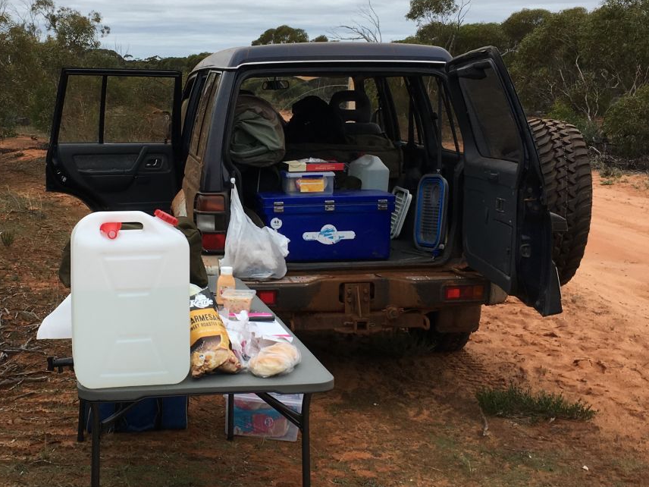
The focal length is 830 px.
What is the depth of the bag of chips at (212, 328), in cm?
279.9
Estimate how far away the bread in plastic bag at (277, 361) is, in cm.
276.4
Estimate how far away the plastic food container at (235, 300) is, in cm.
330.7
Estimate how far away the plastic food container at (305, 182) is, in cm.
464.8
